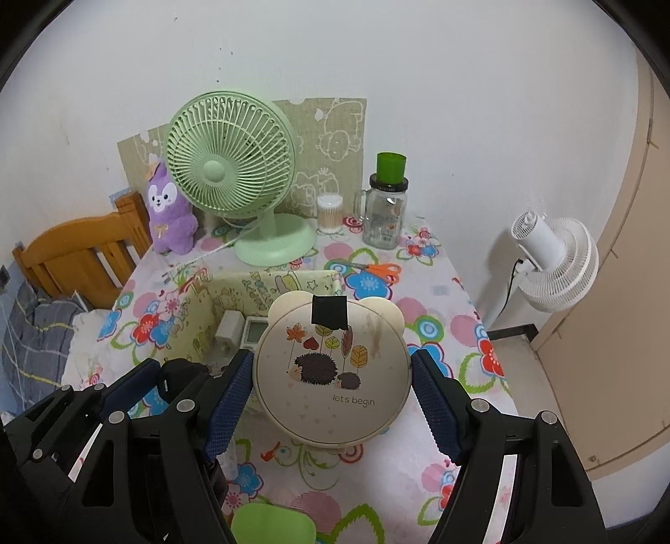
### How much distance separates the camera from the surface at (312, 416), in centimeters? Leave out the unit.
9.9

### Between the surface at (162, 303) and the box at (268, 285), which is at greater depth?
surface at (162, 303)

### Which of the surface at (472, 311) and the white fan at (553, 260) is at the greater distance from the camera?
white fan at (553, 260)

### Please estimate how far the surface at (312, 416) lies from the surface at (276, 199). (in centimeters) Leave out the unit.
33.8

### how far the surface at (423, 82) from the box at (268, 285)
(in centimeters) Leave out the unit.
50.4

